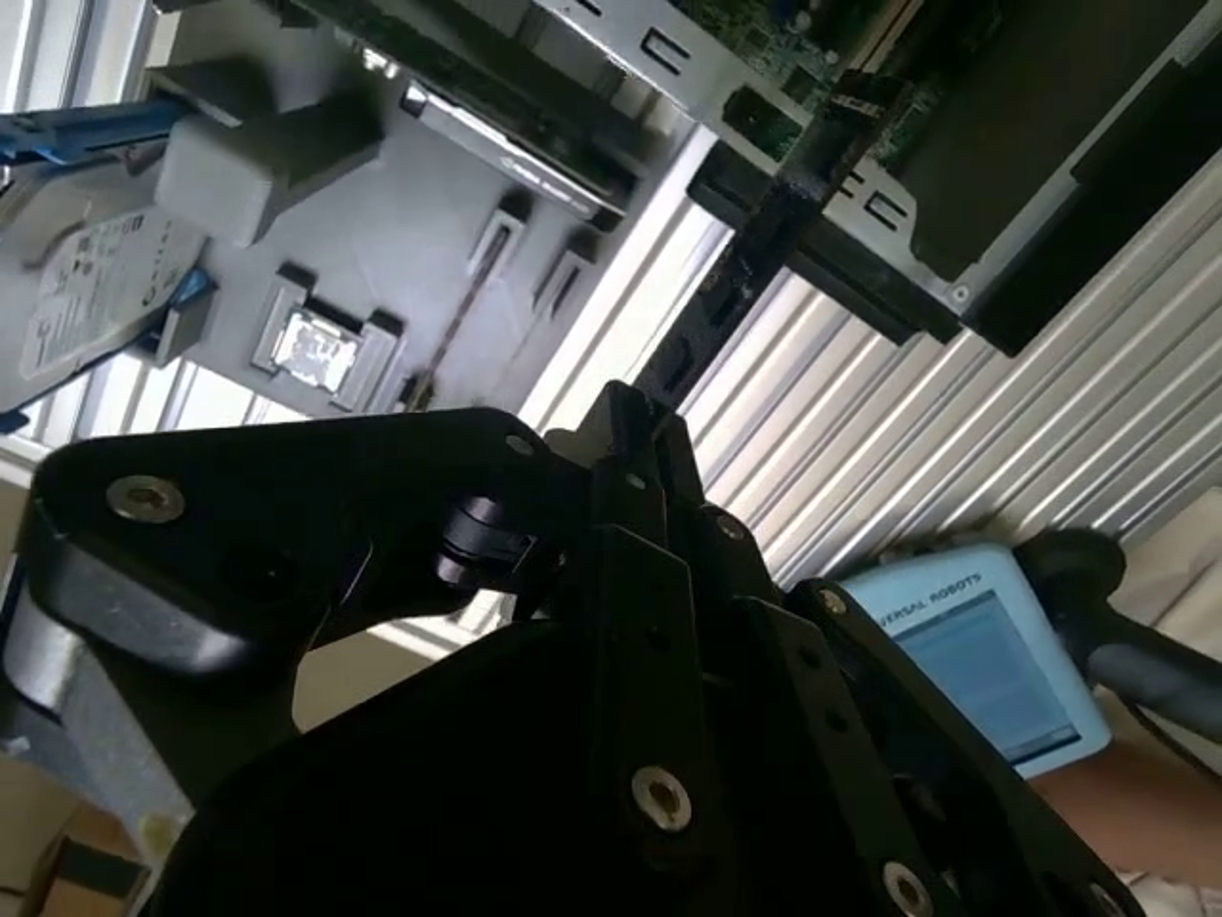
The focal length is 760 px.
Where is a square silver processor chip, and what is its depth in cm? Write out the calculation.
Pixel: (316, 352)
Opposite edges: (282, 336), (349, 367)
Size in the image = sqrt((349 - 282)^2 + (367 - 336)^2) = 74 px
True size: about 3.5 cm
Distance = focal length * true size / size in the image = 760 * 3.5 / 74 = 35.9 cm
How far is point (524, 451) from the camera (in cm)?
11.1
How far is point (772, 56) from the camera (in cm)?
31.5
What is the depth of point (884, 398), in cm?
40.9
